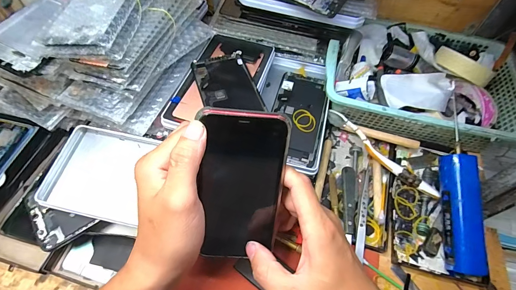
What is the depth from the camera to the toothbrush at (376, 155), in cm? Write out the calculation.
Edge pixels: (328, 111), (437, 198)
Real span across the view ~ 19.3 cm
Span in pixels = sqrt((437 - 328)**2 + (198 - 111)**2) = 139 px
Focal length ~ 290 px
Depth = focal length * real span / span in pixels = 290 * 19.3 / 139 = 40.3 cm
